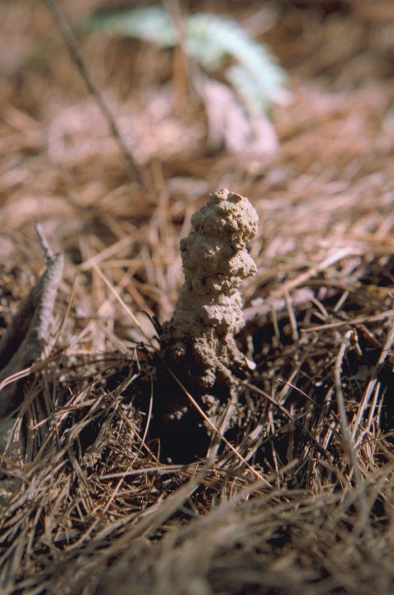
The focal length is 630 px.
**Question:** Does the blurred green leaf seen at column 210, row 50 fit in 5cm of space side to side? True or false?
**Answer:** true

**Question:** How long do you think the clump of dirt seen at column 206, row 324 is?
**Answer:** It measures roughly 9.4cm.

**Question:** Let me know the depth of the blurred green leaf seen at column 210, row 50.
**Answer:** Depth: 38.9cm.

